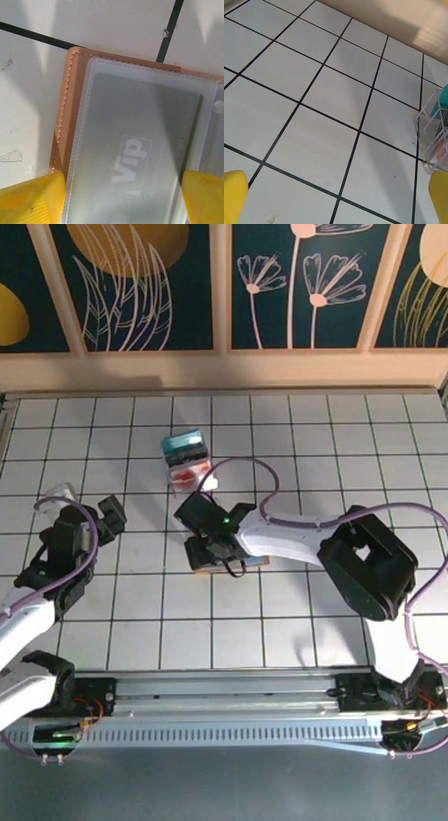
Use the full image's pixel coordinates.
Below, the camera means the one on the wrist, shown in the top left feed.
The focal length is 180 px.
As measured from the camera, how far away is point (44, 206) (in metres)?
0.072

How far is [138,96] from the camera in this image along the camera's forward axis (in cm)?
9.2

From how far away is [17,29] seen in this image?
0.103 m

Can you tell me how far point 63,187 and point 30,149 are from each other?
0.105 ft

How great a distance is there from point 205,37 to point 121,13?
0.148 feet

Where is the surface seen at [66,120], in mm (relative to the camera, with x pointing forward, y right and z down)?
(99, -24, 4)

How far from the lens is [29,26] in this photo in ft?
0.337

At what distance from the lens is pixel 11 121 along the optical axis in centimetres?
10.8

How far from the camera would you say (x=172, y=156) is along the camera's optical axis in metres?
0.092

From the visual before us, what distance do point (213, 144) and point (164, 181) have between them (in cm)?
3.1

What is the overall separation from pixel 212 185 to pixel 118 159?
0.044 meters

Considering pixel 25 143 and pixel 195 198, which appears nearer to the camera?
pixel 195 198

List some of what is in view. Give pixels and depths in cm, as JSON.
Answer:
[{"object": "grey card", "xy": [133, 154], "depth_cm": 9.3}]

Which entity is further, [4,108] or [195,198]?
[4,108]

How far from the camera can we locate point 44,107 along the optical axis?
0.105m

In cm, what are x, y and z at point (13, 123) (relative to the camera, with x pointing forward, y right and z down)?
(10.8, -5.7, 0.7)

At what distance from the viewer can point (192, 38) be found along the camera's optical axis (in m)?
0.094
